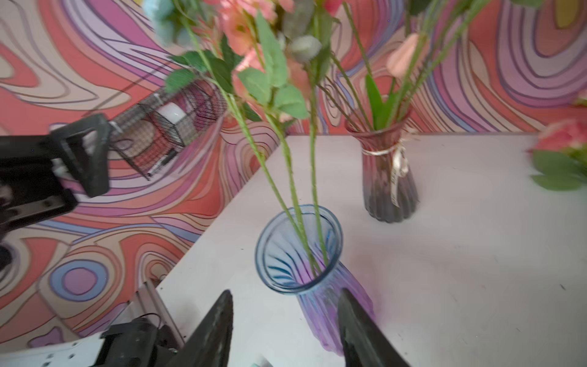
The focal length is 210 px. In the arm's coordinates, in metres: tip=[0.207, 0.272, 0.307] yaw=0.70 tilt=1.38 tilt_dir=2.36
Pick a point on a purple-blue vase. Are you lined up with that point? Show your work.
Purple-blue vase: at (282, 261)
Where the gripper would land if lowered straight down: below the picture
Offset right in the picture ≈ -0.050 m
Offset up in the picture ≈ 0.097 m
Picture right, in the arm's axes = (cos(yaw), sin(yaw)) = (cos(0.70), sin(0.70)) = (0.765, 0.644)
Picture up, in the arm's axes = (-sin(yaw), cos(yaw)) = (-0.644, 0.765)
Move = offset right × picture right + offset up × picture up = -0.050 × (0.765, 0.644) + 0.097 × (-0.644, 0.765) = (-0.101, 0.042) m
New position = tip + move = (0.207, 0.272) + (-0.101, 0.042) = (0.106, 0.314) m
Distance to move = √((-0.101)² + 0.042²) = 0.109 m
Lined up (within 0.02 m)? 0.109 ≥ 0.02, so no
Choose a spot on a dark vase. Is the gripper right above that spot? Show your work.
Dark vase: at (378, 142)
Where the gripper would land if lowered straight down: below the picture
Offset right in the picture ≈ 0.118 m
Offset up in the picture ≈ 0.244 m
Picture right, in the arm's axes = (cos(yaw), sin(yaw)) = (cos(0.70), sin(0.70)) = (0.765, 0.644)
Picture up, in the arm's axes = (-sin(yaw), cos(yaw)) = (-0.644, 0.765)
Move = offset right × picture right + offset up × picture up = 0.118 × (0.765, 0.644) + 0.244 × (-0.644, 0.765) = (-0.067, 0.263) m
New position = tip + move = (0.207, 0.272) + (-0.067, 0.263) = (0.140, 0.535) m
Distance to move = √((-0.067)² + 0.263²) = 0.271 m
Lined up (within 0.02 m)? 0.271 ≥ 0.02, so no
